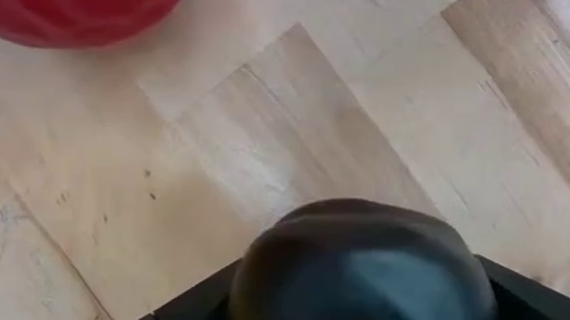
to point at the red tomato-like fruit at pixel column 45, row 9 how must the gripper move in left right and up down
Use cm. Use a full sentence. The planar move that aligns the end effector with the red tomato-like fruit at pixel column 45, row 9 is 5.9 cm left and 6.2 cm up.
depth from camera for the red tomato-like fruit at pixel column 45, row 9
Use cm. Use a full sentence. In camera coordinates, the red tomato-like fruit at pixel column 45, row 9 has a depth of 7.3 cm.
